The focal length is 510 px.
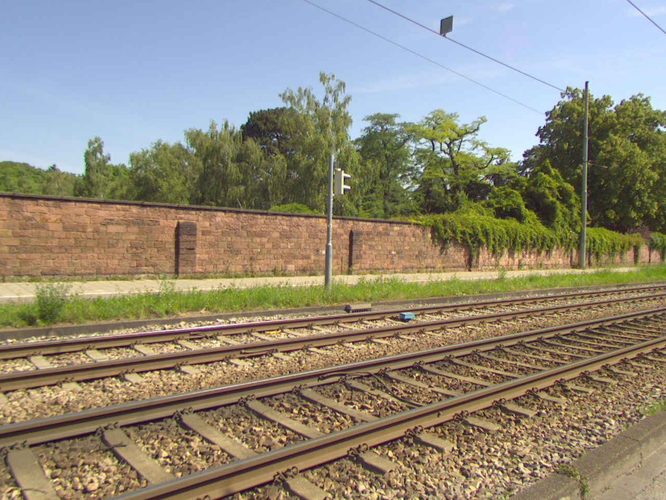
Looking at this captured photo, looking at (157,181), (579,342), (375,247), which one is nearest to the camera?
(579,342)

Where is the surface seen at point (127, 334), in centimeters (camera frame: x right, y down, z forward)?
(-314, 125, 776)

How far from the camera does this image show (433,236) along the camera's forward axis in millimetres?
22627

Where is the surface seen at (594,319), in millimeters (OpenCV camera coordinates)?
(5746, 1466, 11481)

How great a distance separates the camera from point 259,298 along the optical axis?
10000 millimetres

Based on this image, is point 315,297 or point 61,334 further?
point 315,297

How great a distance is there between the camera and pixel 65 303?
8.36m

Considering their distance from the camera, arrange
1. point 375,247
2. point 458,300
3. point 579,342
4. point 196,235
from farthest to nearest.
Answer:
point 375,247 → point 196,235 → point 458,300 → point 579,342

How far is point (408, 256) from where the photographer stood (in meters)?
21.5

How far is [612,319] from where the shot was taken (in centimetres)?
1084

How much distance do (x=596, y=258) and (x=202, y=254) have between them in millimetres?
30088

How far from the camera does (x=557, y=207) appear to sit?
99.6 feet

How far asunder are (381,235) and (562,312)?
9.03m

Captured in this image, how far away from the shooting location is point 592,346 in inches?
328

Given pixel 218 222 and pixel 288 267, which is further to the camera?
pixel 288 267

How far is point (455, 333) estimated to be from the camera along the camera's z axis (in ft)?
29.9

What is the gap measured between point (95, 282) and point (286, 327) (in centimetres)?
646

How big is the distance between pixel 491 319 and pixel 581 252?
26.9m

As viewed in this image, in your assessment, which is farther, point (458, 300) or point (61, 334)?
point (458, 300)

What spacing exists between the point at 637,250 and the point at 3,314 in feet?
152

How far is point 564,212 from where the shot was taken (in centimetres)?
3160

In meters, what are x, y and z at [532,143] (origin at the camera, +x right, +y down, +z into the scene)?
(30.02, -15.36, 78.23)

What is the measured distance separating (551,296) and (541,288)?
4.69 feet
